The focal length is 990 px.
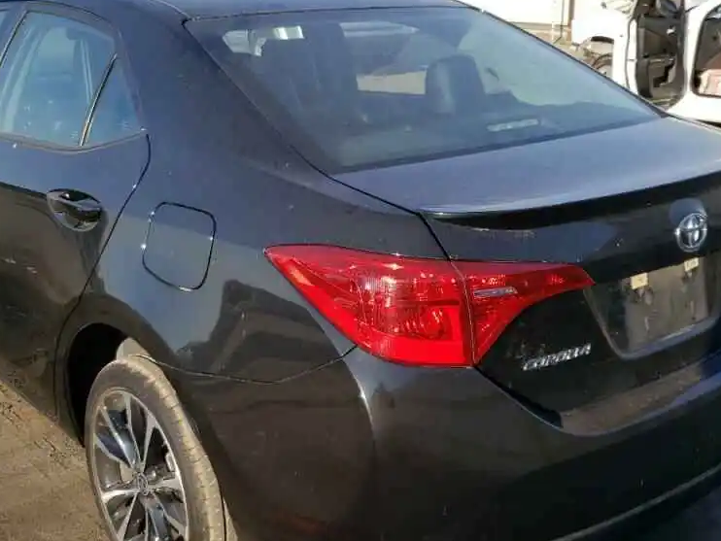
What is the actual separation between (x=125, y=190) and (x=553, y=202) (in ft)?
3.80

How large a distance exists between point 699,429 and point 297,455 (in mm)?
1011

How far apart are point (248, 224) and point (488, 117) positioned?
0.92m

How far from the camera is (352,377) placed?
2116 millimetres

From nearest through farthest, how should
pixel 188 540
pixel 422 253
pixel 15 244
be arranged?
pixel 422 253, pixel 188 540, pixel 15 244

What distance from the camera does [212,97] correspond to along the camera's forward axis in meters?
2.62

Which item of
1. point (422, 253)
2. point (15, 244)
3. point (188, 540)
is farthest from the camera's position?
point (15, 244)

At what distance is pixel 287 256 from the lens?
2.21m

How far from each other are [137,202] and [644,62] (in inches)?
305

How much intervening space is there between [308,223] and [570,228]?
1.90 feet

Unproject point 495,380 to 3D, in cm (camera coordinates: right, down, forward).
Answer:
(29, 24, 215)

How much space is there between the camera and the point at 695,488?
2549 mm

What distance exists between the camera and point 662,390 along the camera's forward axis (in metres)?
2.45

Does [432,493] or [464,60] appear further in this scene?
[464,60]

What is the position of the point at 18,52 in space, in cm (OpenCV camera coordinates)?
(-118, -76, 339)

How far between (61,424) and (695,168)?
6.77 feet

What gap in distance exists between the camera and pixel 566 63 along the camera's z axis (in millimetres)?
3491

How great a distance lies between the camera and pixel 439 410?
6.91 feet

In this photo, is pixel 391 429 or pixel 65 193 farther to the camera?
pixel 65 193

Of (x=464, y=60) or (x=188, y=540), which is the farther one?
(x=464, y=60)

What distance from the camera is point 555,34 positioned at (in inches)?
772

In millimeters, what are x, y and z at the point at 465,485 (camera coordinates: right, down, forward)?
(226, 462, 2150)

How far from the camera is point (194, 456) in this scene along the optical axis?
2522 millimetres
